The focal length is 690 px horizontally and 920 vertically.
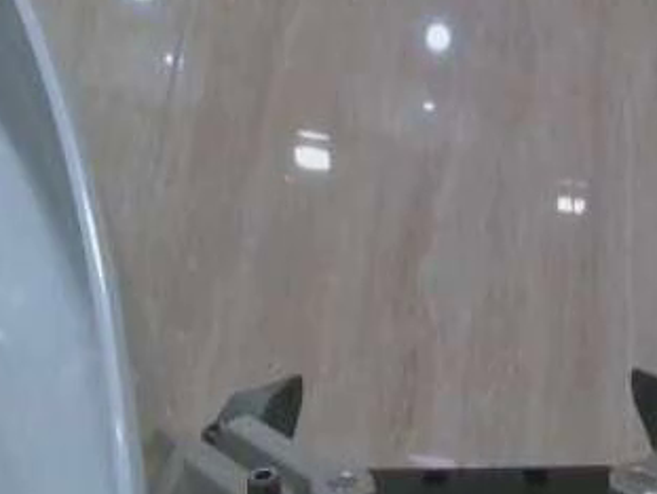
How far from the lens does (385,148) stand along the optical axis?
0.464m

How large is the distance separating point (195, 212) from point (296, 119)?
0.081 metres

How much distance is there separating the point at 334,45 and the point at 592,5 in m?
0.191

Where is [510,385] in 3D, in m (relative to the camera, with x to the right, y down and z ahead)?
(0.115, 0.066, 0.424)

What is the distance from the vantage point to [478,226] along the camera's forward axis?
1.468 feet

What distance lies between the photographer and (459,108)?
0.466 meters

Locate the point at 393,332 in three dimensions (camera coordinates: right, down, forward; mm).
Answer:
(43, 40, 438)

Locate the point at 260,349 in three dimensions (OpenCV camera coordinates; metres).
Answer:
(-0.040, 0.047, 0.443)

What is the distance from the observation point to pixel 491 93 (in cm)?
46.6

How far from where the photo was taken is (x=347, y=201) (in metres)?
0.459

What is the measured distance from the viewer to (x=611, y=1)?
47.5 centimetres

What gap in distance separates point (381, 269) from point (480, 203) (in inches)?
2.93

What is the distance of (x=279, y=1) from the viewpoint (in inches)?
19.45

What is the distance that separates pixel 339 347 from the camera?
1.441ft

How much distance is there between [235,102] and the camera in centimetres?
48.0

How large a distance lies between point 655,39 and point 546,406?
0.221 meters

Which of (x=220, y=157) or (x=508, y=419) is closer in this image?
(x=508, y=419)

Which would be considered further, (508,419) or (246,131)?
(246,131)

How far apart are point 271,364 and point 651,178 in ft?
0.893

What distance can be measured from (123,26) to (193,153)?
0.089 m
